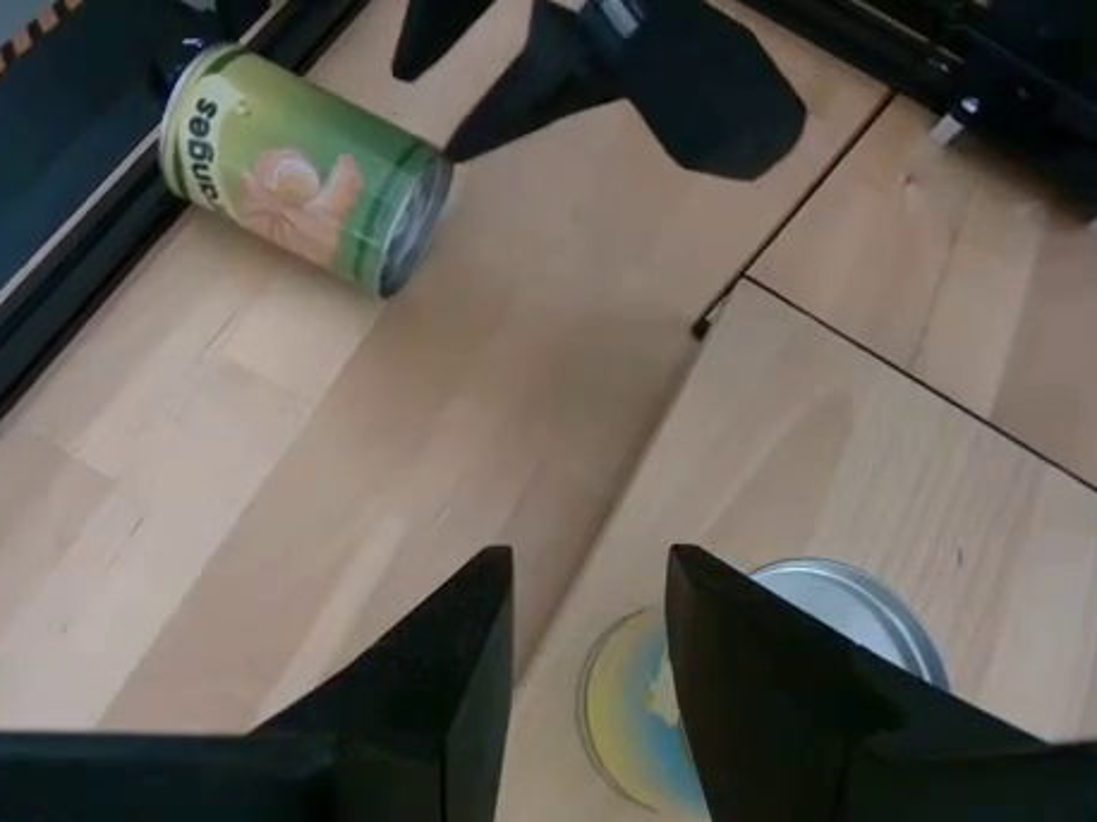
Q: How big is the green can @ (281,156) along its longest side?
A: 4.5 inches
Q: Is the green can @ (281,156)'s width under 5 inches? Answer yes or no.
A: yes
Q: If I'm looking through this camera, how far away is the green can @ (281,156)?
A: 11.7 inches
